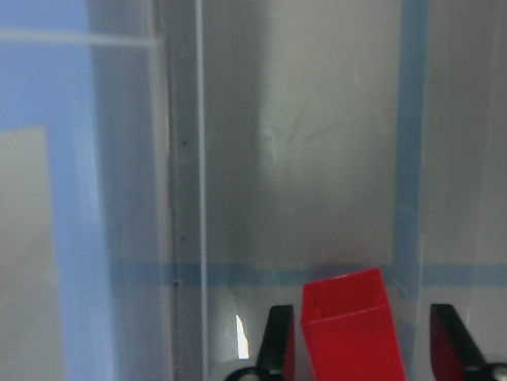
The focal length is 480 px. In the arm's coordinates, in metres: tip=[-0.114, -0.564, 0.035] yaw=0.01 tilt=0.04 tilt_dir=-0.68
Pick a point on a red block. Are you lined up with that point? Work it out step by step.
Red block: pixel (352, 338)
Spot straight below the gripper: (360, 327)
Error right in the image ~ -0.003 m
Error up in the image ~ -0.004 m
Image right, in the arm's axes = (cos(yaw), sin(yaw)) = (cos(0.01), sin(0.01)) = (1.000, 0.010)
Image up, in the arm's axes = (-sin(yaw), cos(yaw)) = (-0.010, 1.000)
Move = error right * image right + error up * image up = -0.003 * (1.000, 0.010) + (-0.004) * (-0.010, 1.000) = (-0.003, -0.004) m
New position = tip + move = (-0.114, -0.564) + (-0.003, -0.004) = (-0.117, -0.568) m
Length of the move = sqrt((-0.003)**2 + (-0.004)**2) = 0.005 m
Lined up (within 0.02 m)? 0.005 < 0.02, so yes
